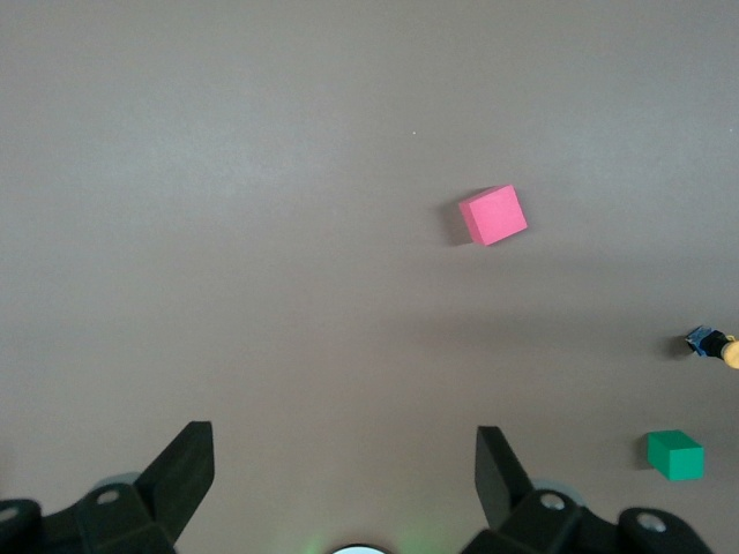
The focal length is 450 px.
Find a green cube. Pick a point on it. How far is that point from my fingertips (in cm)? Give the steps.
Where the fingertips would meet: pixel (345, 451), depth: about 16.4 cm
Green cube: pixel (673, 453), depth: about 63.7 cm
Forward = object depth - fingertip depth = 63.7 - 16.4 = 47.3 cm
Right of the fingertips: about 44.2 cm
Down from the fingertips: about 18.4 cm
Distance = sqrt(forward^2 + right^2 + down^2) = sqrt(47.3^2 + 44.2^2 + 18.4^2) = 67.3 cm
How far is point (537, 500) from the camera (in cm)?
10.6
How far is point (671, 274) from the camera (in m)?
0.64
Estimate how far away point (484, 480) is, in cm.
14.6
